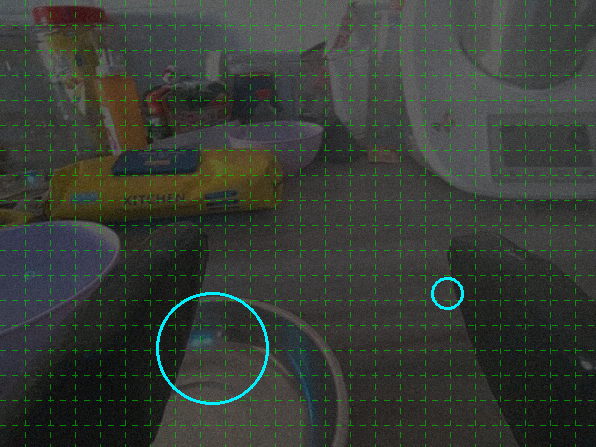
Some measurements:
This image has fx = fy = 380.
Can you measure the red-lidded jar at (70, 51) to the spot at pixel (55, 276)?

0.489 m

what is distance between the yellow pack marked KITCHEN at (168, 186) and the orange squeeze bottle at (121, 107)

0.200 m

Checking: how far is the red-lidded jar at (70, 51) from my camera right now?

0.596 m

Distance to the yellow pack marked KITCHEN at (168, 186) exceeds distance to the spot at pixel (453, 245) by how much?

0.287 m

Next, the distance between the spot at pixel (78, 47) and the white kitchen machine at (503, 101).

0.619 m

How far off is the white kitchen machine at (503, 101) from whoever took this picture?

0.424 m

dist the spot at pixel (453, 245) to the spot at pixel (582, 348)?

0.046 m

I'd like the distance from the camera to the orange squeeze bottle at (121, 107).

0.511 m

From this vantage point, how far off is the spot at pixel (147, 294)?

0.065 m

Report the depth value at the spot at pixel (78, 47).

0.597 m

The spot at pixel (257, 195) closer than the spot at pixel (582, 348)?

No

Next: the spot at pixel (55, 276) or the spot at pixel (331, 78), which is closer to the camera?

The spot at pixel (55, 276)

